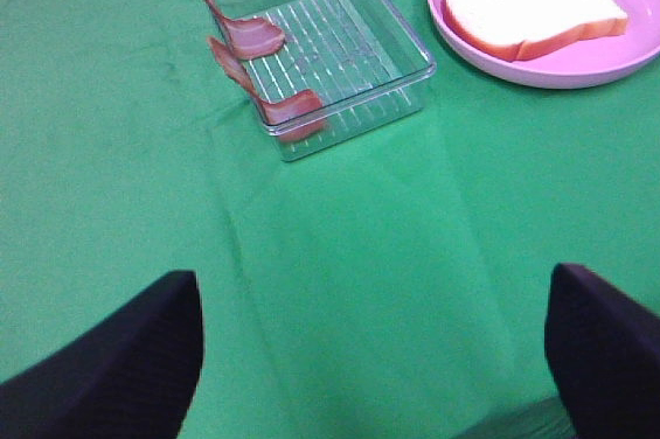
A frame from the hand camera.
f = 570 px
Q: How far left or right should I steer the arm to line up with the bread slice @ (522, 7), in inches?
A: 5.1 inches to the right
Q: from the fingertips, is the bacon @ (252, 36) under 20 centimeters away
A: No
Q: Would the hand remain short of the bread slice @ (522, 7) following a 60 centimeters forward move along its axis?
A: No
